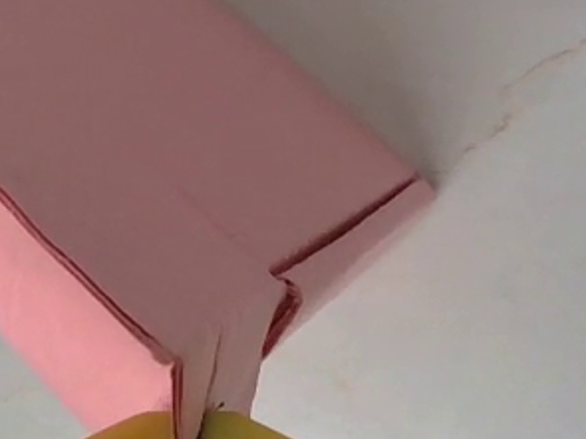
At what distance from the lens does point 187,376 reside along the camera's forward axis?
0.08 metres

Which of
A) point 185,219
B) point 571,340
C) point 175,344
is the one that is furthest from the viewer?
point 571,340

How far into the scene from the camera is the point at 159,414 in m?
0.09

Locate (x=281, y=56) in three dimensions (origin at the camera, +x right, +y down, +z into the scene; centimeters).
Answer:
(-0.3, -4.3, 20.4)

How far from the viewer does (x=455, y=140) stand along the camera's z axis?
0.20 metres

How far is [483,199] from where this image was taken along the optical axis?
197 millimetres

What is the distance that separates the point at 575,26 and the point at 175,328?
13.9 cm

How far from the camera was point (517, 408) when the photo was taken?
200mm

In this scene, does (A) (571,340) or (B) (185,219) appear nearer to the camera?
(B) (185,219)

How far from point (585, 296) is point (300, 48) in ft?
0.30

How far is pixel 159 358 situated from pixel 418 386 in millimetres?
139

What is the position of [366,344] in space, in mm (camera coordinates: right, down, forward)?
(18, 32, 210)

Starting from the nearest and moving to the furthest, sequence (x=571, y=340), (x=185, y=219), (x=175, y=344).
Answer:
(x=175, y=344) < (x=185, y=219) < (x=571, y=340)

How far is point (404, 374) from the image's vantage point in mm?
208

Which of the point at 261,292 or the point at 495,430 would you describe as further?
the point at 495,430

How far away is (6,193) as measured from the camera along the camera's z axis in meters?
0.09

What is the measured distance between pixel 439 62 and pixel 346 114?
2.6 centimetres

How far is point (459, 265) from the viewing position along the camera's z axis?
200mm

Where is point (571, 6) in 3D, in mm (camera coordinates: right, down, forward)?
(63, -49, 185)

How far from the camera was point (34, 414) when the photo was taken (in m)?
0.25

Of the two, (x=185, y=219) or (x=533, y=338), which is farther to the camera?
(x=533, y=338)

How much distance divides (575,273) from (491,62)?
0.05 m
